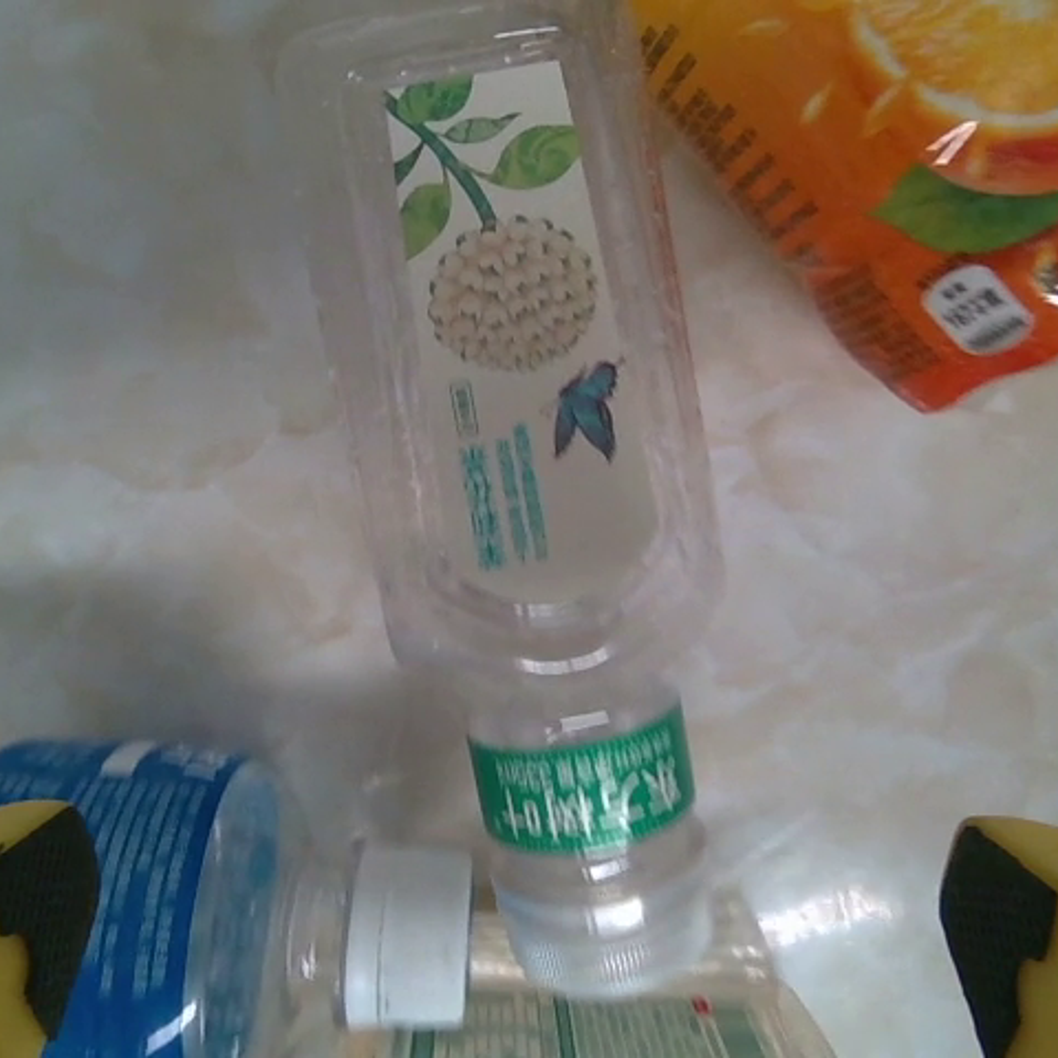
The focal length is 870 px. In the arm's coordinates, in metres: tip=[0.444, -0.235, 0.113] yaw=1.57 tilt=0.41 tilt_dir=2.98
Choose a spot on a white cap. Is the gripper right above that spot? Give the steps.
White cap: pixel (408, 937)
Spot straight below the gripper: (498, 726)
Error right in the image ≈ -0.015 m
Error up in the image ≈ -0.037 m
Image right, in the arm's axes = (cos(yaw), sin(yaw)) = (cos(1.57), sin(1.57)) = (0.001, 1.000)
Image up, in the arm's axes = (-sin(yaw), cos(yaw)) = (-1.000, 0.001)
Move = error right · image right + error up · image up = -0.015 · (0.001, 1.000) + (-0.037) · (-1.000, 0.001) = (0.037, -0.015) m
New position = tip + move = (0.444, -0.235) + (0.037, -0.015) = (0.481, -0.250) m
Distance to move = √(0.037² + (-0.015)²) = 0.040 m
Lined up (within 0.02 m)? 0.040 ≥ 0.02, so no
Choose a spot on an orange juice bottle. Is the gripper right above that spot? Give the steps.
Orange juice bottle: pixel (968, 155)
Spot straight below the gripper: (498, 726)
Error right in the image ≈ 0.068 m
Error up in the image ≈ 0.088 m
Image right, in the arm's axes = (cos(yaw), sin(yaw)) = (cos(1.57), sin(1.57)) = (0.001, 1.000)
Image up, in the arm's axes = (-sin(yaw), cos(yaw)) = (-1.000, 0.001)
Move = error right · image right + error up · image up = 0.068 · (0.001, 1.000) + 0.088 · (-1.000, 0.001) = (-0.088, 0.068) m
New position = tip + move = (0.444, -0.235) + (-0.088, 0.068) = (0.356, -0.167) m
Distance to move = √((-0.088)² + 0.068²) = 0.111 m
Lined up (within 0.02 m)? 0.111 ≥ 0.02, so no
